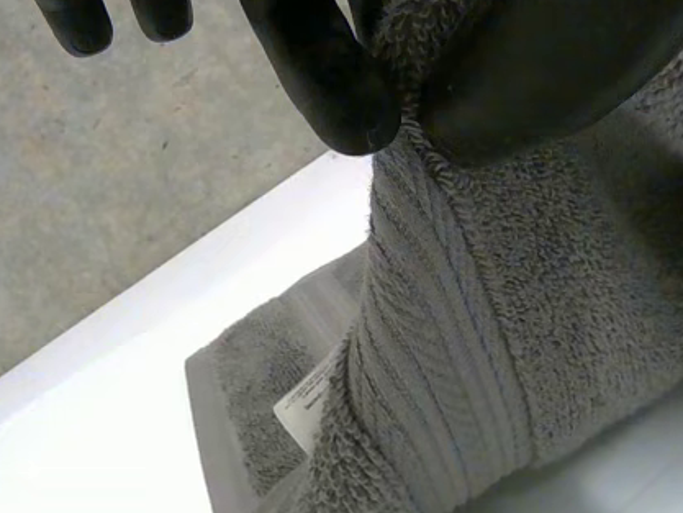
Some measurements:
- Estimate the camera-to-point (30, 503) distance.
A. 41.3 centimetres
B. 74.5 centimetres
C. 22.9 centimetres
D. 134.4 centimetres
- A
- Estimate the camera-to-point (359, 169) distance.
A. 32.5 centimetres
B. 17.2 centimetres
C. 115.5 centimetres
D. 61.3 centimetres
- D
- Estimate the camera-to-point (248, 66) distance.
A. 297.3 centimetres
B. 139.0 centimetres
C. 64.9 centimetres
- C
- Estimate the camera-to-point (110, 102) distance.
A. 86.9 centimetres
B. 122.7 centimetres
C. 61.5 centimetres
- C
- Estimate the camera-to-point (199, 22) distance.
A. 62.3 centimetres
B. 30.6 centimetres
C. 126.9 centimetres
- A
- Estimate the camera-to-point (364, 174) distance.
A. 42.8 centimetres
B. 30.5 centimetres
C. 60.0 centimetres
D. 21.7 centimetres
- C
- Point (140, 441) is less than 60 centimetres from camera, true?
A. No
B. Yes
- B
